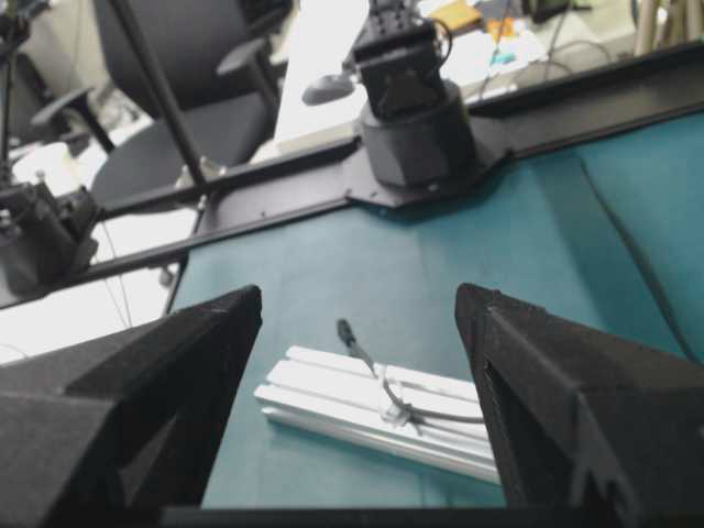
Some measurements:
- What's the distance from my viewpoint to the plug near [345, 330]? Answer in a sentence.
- I'd estimate 64.1 cm.
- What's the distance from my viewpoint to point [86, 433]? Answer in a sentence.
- I'd estimate 7.6 cm.
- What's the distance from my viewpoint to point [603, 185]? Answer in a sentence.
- I'd estimate 72.0 cm.
